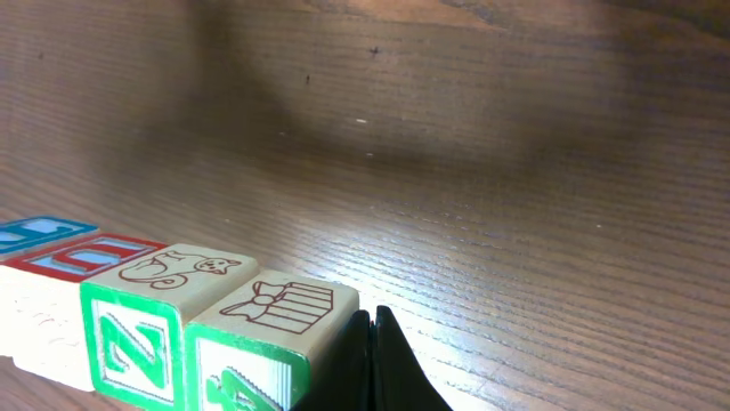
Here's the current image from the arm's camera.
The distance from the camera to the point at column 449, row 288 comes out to 0.174 m.
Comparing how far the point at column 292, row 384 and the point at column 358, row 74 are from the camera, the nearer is the point at column 292, row 384.
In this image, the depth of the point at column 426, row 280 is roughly 0.177 m.
